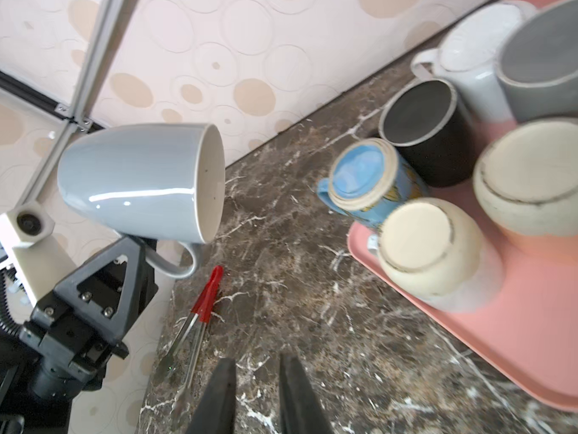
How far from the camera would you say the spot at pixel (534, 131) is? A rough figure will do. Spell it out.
Twenty-four centimetres.
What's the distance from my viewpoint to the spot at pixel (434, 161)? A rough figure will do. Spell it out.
Thirty-three centimetres.
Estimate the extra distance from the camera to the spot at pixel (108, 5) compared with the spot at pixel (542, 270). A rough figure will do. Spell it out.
Seventeen centimetres.
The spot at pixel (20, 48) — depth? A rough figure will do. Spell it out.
Fifty-eight centimetres.
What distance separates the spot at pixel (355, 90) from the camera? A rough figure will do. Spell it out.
Fifty-seven centimetres.
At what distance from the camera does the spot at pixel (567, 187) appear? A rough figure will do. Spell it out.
Twenty-two centimetres.
